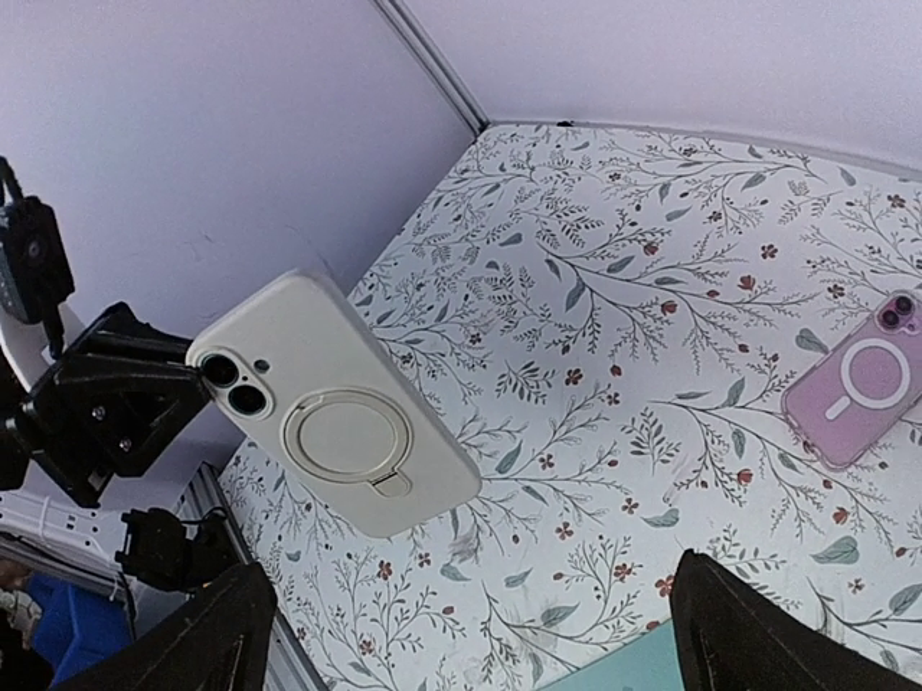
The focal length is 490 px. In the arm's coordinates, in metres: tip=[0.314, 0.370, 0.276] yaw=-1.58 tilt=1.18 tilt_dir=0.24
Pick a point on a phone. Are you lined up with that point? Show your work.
Phone: at (293, 366)
Going straight down, the gripper lands at: (677, 626)
Gap right in the picture ≈ -0.081 m
Gap up in the picture ≈ 0.092 m
Picture right, in the arm's axes = (cos(yaw), sin(yaw)) = (cos(-1.58), sin(-1.58)) = (-0.009, -1.000)
Picture up, in the arm's axes = (-sin(yaw), cos(yaw)) = (1.000, -0.009)
Move = gap right · picture right + gap up · picture up = -0.081 · (-0.009, -1.000) + 0.092 · (1.000, -0.009) = (0.093, 0.080) m
Goal = tip + move = (0.314, 0.370) + (0.093, 0.080) = (0.407, 0.450) m
Length of the move = √(0.093² + 0.080²) = 0.123 m
Lined up (within 0.02 m)? 0.123 ≥ 0.02, so no
